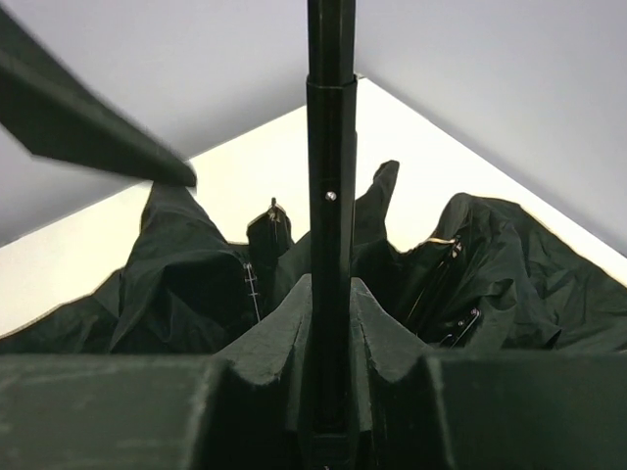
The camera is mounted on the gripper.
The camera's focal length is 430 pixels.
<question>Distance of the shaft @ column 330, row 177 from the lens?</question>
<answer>0.083 m</answer>
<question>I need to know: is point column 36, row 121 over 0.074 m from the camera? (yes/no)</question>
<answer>yes</answer>
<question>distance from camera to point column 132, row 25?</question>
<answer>0.590 m</answer>
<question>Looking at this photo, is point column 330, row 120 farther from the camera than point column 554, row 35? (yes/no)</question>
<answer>no</answer>
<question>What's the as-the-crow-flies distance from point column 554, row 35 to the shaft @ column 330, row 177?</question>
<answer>0.521 m</answer>
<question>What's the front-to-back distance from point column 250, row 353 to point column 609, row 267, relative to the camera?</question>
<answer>0.424 m</answer>
